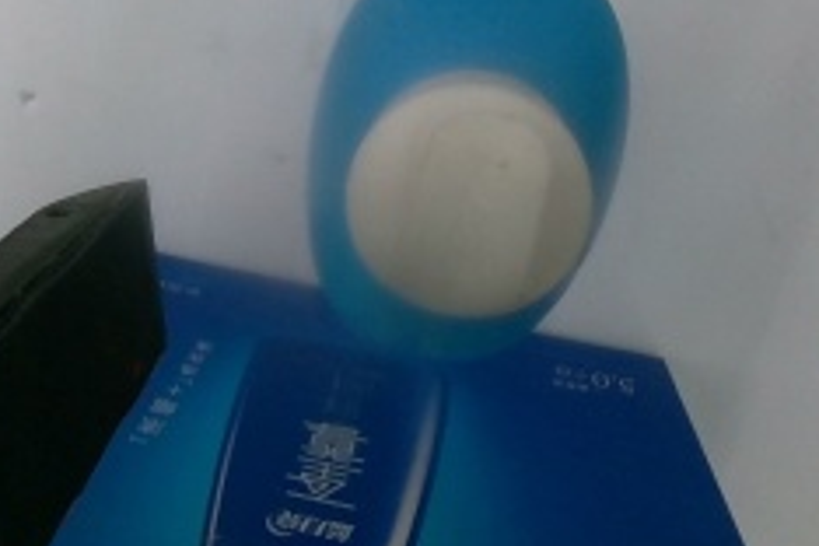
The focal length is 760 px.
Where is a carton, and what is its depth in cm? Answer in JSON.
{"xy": [411, 463], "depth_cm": 22.5}
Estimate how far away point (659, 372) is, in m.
0.31
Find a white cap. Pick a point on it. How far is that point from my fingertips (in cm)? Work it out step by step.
Where the fingertips would meet: at (481, 216), depth ≈ 11.4 cm
White cap: at (470, 194), depth ≈ 9.4 cm
Forward = object depth - fingertip depth = 9.4 - 11.4 = -2.0 cm
Right of the fingertips ≈ -0.3 cm
Down from the fingertips ≈ -0.4 cm
Straight-line distance = √(forward² + right² + down²) = √((-2.0)² + (-0.3)² + (-0.4)²) = 2.1 cm
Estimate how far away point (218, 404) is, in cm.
23.3
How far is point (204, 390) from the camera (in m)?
0.24
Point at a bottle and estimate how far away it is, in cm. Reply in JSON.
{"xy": [470, 43], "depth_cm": 11.3}
